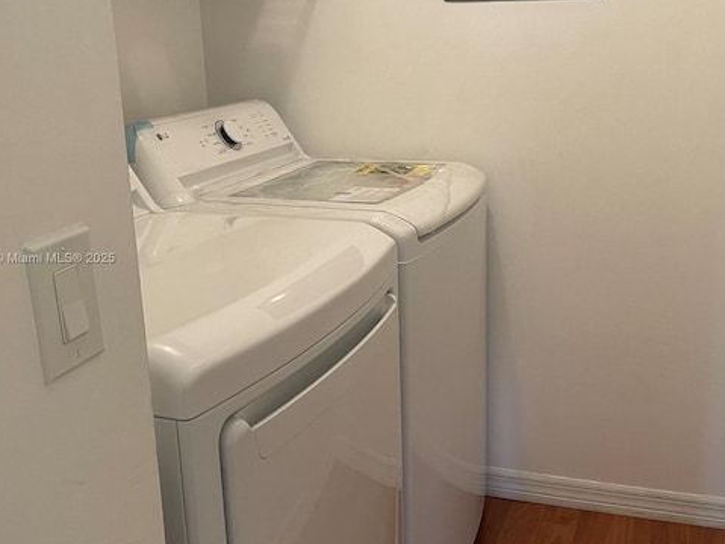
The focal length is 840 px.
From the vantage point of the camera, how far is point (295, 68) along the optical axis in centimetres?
217

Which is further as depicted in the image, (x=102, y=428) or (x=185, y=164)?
(x=185, y=164)

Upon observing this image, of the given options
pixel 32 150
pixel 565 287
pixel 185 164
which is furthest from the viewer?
pixel 565 287

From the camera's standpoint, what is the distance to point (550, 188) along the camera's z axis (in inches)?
80.7

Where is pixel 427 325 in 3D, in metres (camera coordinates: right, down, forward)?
(0.13, 0.10, 1.63)

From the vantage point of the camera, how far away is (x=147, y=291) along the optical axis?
1176 mm

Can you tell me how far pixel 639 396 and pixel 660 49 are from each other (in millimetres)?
860

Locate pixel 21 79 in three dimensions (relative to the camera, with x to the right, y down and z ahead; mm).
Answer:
(-257, -145, 650)

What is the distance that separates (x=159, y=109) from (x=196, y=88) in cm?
20

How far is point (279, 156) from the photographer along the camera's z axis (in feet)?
6.84

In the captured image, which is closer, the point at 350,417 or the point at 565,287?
the point at 350,417

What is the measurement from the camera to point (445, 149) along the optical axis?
6.89ft

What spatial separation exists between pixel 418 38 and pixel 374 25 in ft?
0.38

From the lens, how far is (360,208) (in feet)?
5.16

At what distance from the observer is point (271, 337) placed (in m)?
1.07

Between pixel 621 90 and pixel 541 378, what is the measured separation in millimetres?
763

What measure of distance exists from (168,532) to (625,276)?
1.39 metres

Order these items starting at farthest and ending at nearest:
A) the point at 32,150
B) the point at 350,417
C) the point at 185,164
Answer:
the point at 185,164 > the point at 350,417 > the point at 32,150

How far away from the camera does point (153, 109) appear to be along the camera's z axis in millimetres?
2024

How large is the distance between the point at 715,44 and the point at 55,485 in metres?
1.67

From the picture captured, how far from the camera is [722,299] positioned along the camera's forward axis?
199 centimetres

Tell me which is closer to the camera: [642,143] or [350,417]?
[350,417]

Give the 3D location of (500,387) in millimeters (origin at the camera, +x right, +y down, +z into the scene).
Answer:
(368, 307, 2243)
